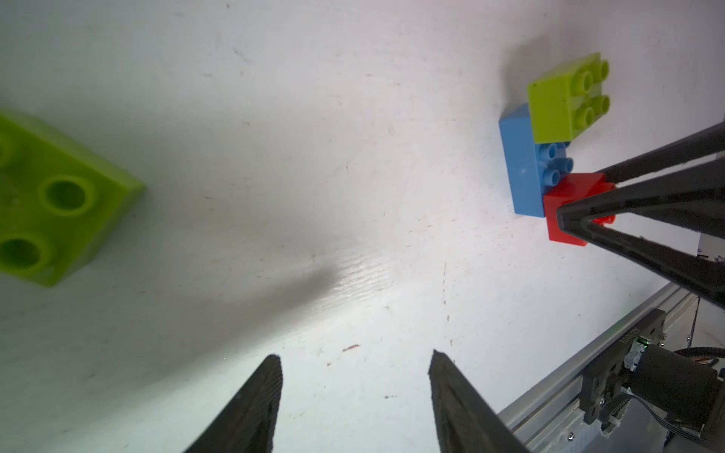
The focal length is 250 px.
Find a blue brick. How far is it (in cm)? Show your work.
Location: (537, 164)
Endpoints: (506, 165), (565, 154)
Size in the image = sqrt((565 - 506)^2 + (165 - 154)^2) = 60 px
Physical size: about 3.7 cm
Depth = focal length * physical size / size in the image = 250 * 3.7 / 60 = 15.4 cm
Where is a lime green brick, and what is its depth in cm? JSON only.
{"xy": [567, 102], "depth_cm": 12.5}
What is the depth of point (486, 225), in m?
0.17
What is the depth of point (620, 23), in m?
0.19
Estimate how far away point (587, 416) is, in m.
0.28
